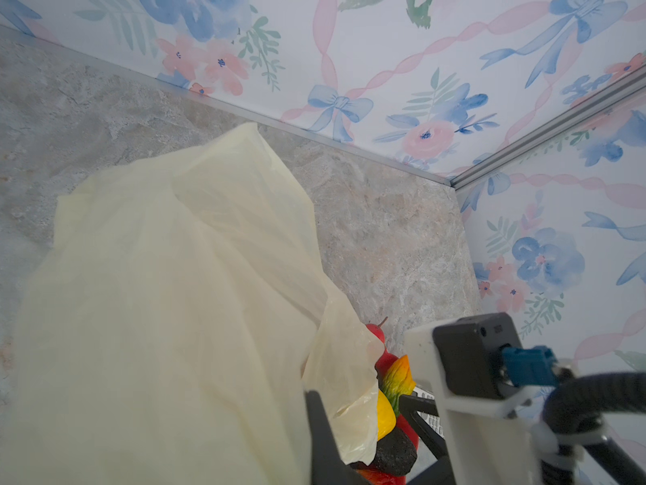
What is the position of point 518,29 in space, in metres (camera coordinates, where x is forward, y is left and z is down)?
(0.486, -0.328, -0.335)

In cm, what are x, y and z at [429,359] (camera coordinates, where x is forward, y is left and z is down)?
(14.0, -5.4, 5.6)

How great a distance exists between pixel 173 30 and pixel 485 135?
2.345 ft

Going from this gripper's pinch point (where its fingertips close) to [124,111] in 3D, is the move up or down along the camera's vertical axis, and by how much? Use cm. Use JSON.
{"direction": "up", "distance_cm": 24.3}

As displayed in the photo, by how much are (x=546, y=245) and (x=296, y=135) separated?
2.167ft

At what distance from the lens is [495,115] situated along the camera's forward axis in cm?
66.4

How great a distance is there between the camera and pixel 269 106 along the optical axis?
0.558 metres

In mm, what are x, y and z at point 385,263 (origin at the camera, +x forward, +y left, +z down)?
(610, -137, 45)

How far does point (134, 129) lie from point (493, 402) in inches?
20.47

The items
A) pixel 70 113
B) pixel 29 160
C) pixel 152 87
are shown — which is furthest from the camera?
pixel 152 87

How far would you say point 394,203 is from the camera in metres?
0.691

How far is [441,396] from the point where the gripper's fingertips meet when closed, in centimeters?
7.8

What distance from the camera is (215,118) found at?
1.610 feet

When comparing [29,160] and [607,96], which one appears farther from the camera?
[607,96]

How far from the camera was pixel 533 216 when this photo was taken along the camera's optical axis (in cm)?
73.3

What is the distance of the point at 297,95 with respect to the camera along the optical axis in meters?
0.546

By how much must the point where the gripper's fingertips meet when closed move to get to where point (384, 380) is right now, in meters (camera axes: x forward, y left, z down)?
(0.362, -0.108, 0.163)

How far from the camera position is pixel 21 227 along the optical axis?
0.306 m

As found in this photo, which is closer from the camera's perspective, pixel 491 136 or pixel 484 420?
pixel 484 420

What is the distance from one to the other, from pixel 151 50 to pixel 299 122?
28.8 cm

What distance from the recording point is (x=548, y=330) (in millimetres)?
679

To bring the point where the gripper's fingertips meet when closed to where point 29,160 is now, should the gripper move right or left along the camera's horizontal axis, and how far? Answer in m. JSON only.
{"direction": "left", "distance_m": 0.370}

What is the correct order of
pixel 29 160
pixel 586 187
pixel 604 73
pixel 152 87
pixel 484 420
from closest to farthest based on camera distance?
1. pixel 484 420
2. pixel 29 160
3. pixel 152 87
4. pixel 604 73
5. pixel 586 187

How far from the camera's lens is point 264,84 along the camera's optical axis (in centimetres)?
51.3

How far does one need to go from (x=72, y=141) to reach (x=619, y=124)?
1014mm

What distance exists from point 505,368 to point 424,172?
0.770 m

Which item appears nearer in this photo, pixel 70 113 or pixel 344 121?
pixel 70 113
